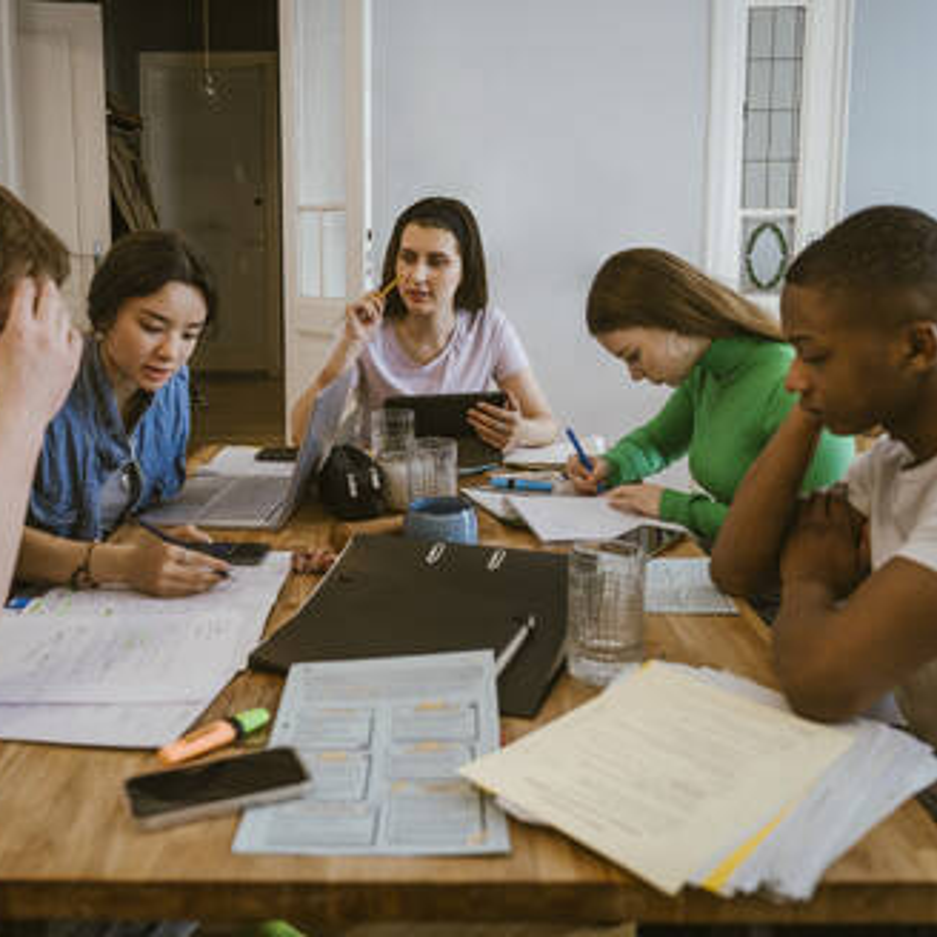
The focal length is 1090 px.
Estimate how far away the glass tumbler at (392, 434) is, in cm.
207.4
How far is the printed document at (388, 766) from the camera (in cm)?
90.7
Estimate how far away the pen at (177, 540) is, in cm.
167.5
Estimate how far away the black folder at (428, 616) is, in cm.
122.5
